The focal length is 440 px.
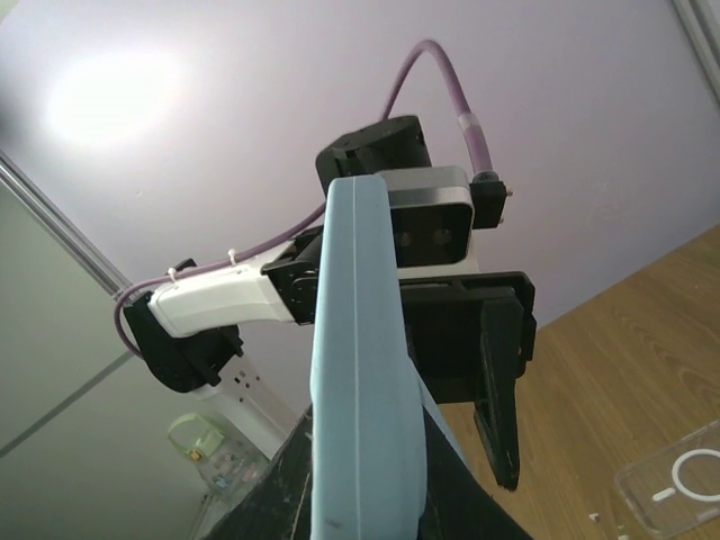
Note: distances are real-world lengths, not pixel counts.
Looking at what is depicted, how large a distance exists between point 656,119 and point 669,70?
0.071 m

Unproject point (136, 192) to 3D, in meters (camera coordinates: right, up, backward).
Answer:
(-0.402, 0.141, -0.781)

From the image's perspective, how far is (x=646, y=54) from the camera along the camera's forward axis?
0.656 m

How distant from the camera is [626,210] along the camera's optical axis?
29.20 inches

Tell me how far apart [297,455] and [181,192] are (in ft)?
2.596

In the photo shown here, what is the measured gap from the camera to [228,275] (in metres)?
0.397

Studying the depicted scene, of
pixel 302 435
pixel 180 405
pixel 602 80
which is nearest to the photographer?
pixel 302 435

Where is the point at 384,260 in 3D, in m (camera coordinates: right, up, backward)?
(0.005, 0.002, -0.093)

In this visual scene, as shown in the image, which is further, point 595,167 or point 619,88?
point 595,167

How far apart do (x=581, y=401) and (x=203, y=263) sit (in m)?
0.663

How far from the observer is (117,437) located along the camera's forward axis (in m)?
1.003

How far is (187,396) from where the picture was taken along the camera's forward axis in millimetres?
943

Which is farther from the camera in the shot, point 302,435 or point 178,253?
point 178,253

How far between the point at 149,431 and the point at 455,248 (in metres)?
1.025

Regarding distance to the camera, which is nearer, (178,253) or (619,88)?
(619,88)

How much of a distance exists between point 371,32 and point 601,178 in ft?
1.445

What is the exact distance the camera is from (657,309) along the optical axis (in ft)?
2.043

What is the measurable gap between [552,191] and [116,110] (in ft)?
2.442

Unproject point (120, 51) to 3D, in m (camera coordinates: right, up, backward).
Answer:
(-0.383, 0.351, -0.693)

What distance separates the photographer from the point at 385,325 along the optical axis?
0.079 metres

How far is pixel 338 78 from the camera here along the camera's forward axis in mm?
693

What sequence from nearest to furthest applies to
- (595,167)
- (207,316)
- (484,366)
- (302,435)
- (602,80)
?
(302,435) < (484,366) < (207,316) < (602,80) < (595,167)

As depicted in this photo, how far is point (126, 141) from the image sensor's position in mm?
747
